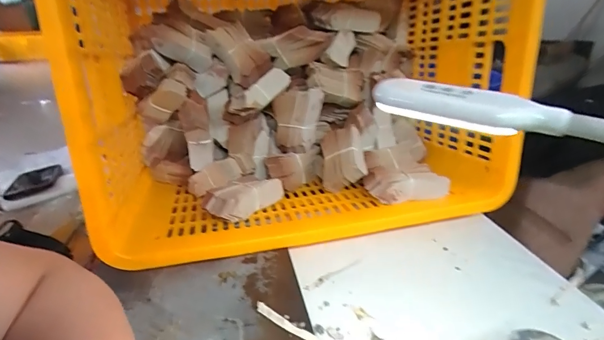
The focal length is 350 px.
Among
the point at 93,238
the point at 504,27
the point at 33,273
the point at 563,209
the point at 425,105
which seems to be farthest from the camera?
the point at 563,209

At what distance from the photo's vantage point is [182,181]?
67.9cm

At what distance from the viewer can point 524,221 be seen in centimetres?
141.8

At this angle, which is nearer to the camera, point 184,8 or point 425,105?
point 425,105

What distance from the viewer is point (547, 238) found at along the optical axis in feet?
4.518

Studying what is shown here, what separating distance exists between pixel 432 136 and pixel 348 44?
0.851 ft

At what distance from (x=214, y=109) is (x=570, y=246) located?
142.3 centimetres

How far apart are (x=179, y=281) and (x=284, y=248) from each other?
144 millimetres

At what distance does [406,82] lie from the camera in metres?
0.184

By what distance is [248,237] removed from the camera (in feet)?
1.581

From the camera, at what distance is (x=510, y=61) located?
521mm

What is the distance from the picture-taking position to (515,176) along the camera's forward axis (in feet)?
1.799

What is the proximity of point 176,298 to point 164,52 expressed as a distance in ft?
1.322

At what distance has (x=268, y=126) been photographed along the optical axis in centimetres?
67.8

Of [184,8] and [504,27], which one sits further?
[184,8]

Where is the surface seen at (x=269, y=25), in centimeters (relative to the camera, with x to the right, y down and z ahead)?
(-6.6, -29.3, 71.2)

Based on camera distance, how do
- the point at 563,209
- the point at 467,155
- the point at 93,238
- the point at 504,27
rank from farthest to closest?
the point at 563,209
the point at 467,155
the point at 504,27
the point at 93,238

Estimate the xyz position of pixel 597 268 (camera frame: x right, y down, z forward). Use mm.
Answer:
(1098, 367, 1302)

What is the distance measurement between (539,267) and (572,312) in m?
0.073

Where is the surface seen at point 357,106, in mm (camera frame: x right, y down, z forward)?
(109, -125, 688)

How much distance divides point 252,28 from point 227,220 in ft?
1.395

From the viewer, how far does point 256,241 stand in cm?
47.6

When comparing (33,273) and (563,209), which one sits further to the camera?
(563,209)
